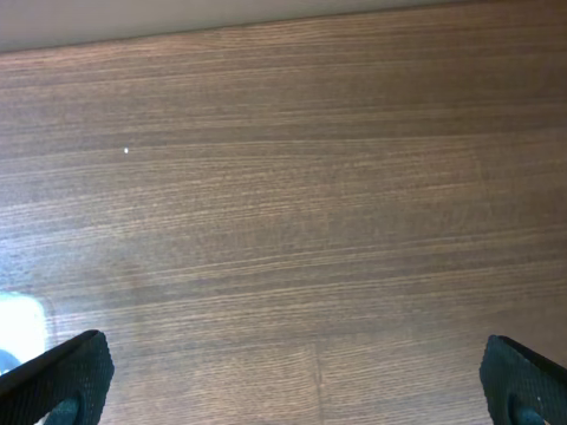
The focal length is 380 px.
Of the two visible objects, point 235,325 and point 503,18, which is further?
point 503,18

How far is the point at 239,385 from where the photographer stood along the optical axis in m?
0.288

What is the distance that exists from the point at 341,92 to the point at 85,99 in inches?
8.86

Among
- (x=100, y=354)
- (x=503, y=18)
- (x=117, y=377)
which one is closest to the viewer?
(x=100, y=354)

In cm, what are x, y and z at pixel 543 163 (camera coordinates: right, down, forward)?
(23.6, -4.4, 33.7)

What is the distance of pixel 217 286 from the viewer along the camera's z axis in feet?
0.997

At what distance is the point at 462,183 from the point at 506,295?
100 millimetres

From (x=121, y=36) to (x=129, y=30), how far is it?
1.0 centimetres

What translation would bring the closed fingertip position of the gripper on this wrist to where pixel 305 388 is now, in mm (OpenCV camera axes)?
(14, 99, 194)

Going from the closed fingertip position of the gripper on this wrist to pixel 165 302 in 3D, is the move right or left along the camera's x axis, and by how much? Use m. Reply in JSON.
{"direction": "left", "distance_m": 0.094}

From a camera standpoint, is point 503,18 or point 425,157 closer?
point 425,157

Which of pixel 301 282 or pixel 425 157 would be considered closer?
pixel 301 282

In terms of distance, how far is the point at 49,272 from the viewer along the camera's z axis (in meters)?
0.302

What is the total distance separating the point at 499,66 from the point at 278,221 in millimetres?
261

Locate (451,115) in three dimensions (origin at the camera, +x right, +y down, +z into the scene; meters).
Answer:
(0.154, -0.089, 0.345)

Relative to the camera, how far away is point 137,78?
1.121 feet

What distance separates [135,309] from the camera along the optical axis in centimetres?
29.8

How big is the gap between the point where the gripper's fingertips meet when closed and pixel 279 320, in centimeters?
21.1

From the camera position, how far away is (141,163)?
1.063 ft

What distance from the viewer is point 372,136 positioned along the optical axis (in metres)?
0.337

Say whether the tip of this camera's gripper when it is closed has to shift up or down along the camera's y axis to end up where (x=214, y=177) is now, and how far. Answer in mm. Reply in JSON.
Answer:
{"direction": "up", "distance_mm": 64}

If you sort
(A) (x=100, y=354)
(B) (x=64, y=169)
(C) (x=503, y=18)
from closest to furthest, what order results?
(A) (x=100, y=354) < (B) (x=64, y=169) < (C) (x=503, y=18)

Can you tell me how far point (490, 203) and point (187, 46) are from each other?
0.305m

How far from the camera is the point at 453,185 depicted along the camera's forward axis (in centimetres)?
32.9

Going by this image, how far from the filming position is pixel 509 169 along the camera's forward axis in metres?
0.334

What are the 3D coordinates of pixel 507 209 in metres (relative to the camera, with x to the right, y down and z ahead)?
(0.195, -0.003, 0.326)

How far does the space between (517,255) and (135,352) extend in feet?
1.047
